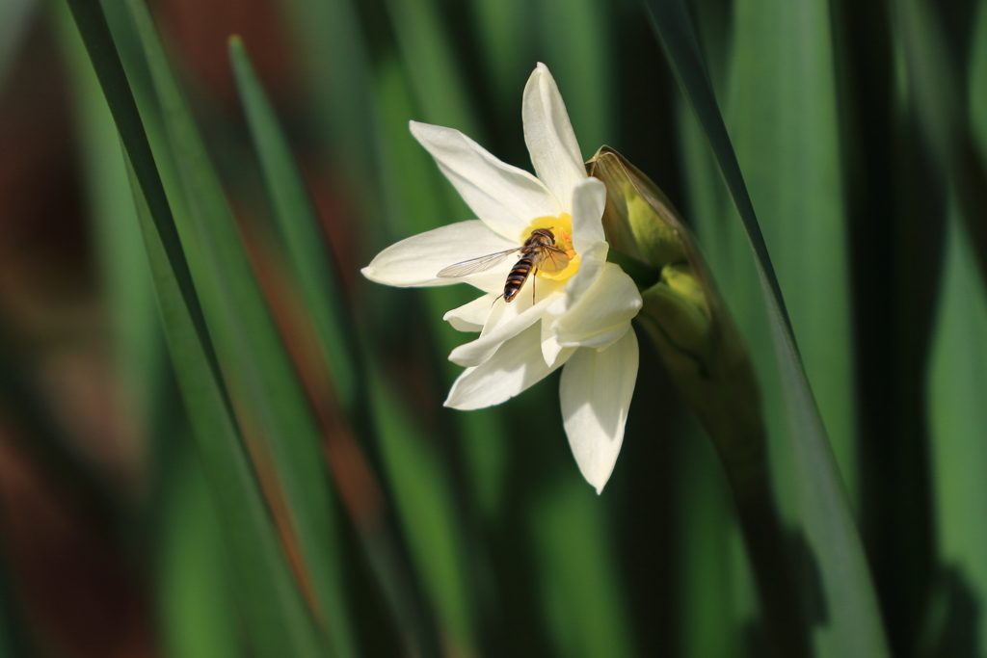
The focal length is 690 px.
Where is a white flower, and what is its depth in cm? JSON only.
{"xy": [544, 300], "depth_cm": 6.9}
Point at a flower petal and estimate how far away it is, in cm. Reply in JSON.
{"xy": [599, 406], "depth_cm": 6.9}
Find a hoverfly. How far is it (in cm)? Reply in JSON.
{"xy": [524, 265], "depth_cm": 7.1}
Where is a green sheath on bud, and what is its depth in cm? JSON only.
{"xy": [684, 315], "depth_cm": 7.2}
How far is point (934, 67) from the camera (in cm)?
9.8
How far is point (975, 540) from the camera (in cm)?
9.6
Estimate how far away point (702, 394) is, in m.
0.08
